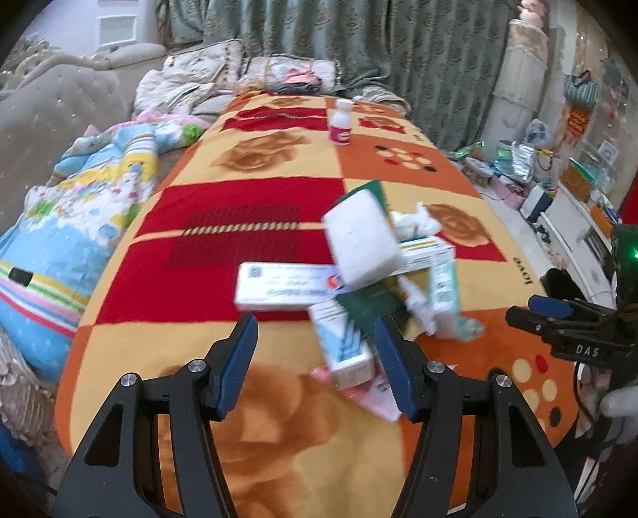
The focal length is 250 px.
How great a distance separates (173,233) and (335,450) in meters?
0.303

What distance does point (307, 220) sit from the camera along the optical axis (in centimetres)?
32.0

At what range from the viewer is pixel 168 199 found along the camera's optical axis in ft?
1.090

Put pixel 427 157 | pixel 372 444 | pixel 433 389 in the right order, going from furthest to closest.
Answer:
pixel 427 157
pixel 372 444
pixel 433 389

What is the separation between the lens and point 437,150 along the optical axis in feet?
1.982

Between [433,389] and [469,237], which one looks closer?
[433,389]

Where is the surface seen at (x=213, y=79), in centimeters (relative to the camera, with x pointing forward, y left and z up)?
(123.7, 70.5, 124.2)

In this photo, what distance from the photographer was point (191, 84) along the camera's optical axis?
115.5 cm

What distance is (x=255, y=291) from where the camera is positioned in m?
0.218

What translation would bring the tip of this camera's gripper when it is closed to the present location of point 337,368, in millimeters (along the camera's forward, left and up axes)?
(20, -15, -36)

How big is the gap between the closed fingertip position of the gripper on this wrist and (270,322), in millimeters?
99

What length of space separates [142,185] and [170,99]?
0.979 metres

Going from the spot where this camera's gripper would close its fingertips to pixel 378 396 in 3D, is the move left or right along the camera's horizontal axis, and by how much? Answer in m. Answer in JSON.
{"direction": "right", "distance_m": 0.048}

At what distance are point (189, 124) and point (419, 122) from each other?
1.953 meters

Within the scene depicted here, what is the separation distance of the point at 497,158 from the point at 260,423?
8.108 feet

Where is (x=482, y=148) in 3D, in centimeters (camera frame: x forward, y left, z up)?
(164.5, -147.8, 100.0)

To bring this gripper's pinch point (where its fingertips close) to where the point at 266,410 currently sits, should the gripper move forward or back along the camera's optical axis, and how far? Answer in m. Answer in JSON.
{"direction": "forward", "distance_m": 0.034}

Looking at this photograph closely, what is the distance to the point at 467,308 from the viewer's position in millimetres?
246

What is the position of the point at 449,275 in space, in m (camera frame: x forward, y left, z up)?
(0.208, -0.126, -0.014)

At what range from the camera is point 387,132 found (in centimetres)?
63.8

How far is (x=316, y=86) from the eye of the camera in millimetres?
1179

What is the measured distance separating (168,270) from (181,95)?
4.826 feet

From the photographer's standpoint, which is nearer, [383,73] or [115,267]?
[115,267]

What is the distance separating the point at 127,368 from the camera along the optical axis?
0.534 ft

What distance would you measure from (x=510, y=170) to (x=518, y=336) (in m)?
2.084

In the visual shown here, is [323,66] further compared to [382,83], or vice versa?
[382,83]

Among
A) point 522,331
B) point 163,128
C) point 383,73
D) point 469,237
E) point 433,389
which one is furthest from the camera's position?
point 383,73
